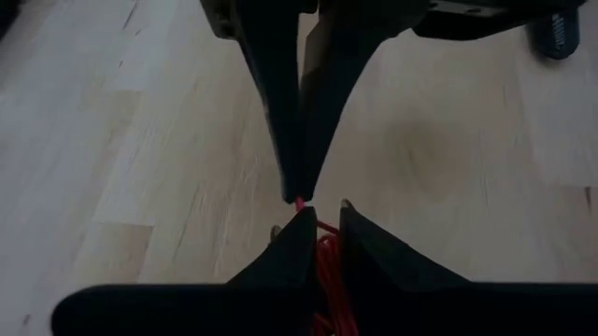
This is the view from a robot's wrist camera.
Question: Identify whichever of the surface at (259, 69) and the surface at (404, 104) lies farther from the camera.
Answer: surface at (404, 104)

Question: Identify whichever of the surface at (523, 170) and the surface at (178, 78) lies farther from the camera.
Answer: surface at (178, 78)

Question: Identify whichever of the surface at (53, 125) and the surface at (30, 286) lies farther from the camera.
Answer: surface at (53, 125)

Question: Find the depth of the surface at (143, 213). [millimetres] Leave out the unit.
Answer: 188

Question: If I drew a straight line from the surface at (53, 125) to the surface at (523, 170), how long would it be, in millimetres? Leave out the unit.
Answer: 322

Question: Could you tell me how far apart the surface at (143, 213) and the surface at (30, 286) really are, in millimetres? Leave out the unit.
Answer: 76

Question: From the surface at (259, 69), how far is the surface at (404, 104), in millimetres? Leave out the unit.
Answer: 129

